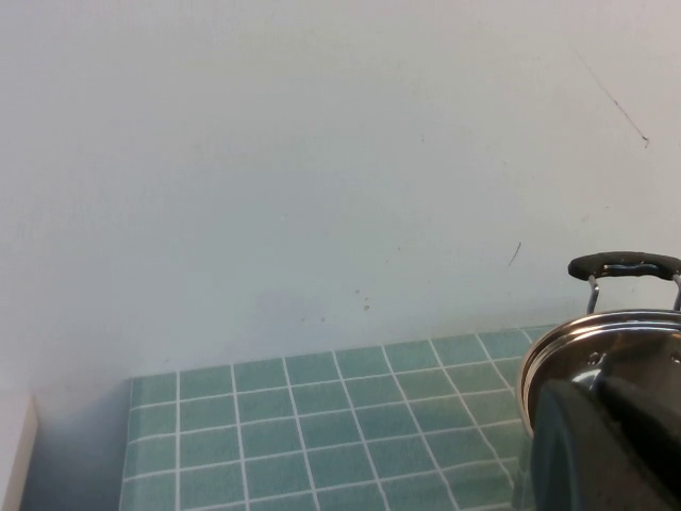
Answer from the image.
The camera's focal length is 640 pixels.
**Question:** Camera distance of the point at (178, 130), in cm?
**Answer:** I'd say 51.4cm.

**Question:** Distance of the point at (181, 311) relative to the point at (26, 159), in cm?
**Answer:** That's roughly 18.2cm.

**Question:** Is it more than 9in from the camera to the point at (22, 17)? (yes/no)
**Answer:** yes

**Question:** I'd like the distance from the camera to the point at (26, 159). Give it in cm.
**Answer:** I'd say 50.0cm.

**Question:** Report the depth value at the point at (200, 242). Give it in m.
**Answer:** Maybe 0.563m.

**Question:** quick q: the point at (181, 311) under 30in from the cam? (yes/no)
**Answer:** yes

